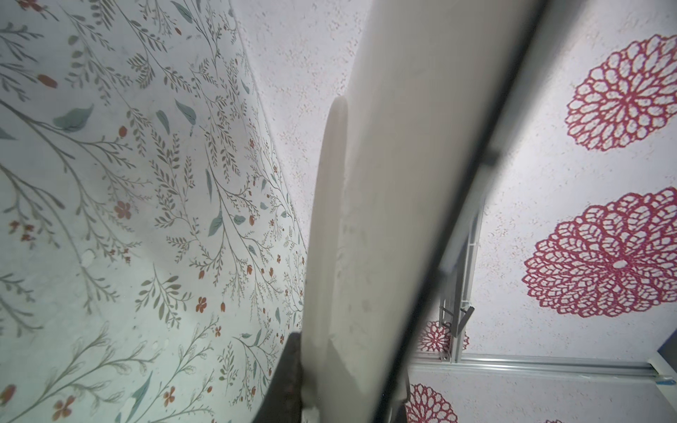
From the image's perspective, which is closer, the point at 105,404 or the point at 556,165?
the point at 105,404

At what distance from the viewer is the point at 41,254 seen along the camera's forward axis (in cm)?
15.0

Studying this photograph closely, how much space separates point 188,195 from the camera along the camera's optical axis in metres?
0.269

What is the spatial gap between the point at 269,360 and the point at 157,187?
322 millimetres

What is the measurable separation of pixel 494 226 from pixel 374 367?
652 millimetres

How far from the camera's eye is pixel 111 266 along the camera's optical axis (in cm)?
18.7

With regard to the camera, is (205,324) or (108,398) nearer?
(108,398)

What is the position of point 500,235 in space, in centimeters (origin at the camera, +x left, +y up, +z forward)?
(-44.8, -6.0, 58.1)

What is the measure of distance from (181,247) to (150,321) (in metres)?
0.069

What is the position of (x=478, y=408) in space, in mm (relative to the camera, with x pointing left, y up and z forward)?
(-503, -584, 743)

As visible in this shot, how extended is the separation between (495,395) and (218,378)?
0.912m

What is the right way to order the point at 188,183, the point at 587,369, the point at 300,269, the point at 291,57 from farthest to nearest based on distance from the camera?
1. the point at 587,369
2. the point at 300,269
3. the point at 291,57
4. the point at 188,183

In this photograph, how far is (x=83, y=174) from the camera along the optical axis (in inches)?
6.90

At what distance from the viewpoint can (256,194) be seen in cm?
41.3

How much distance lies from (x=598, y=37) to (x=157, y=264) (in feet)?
2.246

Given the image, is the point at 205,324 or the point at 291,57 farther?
the point at 291,57

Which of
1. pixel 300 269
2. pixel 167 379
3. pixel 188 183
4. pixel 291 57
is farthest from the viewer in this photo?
pixel 300 269

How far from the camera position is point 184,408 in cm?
23.8

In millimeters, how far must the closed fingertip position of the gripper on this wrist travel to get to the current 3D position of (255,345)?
326

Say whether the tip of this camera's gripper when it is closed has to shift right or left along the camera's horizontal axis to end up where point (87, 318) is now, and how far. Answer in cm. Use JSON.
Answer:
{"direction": "left", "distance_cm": 16.4}

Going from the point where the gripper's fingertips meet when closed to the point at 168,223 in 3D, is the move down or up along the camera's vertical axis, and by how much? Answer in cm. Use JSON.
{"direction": "up", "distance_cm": 3.8}

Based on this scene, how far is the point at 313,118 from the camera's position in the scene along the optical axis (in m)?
0.514

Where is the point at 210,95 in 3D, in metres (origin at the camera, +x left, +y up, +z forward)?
(0.147, 0.146, 0.324)

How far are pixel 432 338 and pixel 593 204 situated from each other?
57.6cm

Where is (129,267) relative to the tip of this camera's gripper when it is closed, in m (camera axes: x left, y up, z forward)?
(0.158, 0.006, 0.106)

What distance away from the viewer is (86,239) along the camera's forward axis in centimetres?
17.3

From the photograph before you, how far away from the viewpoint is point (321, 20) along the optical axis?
0.423 metres
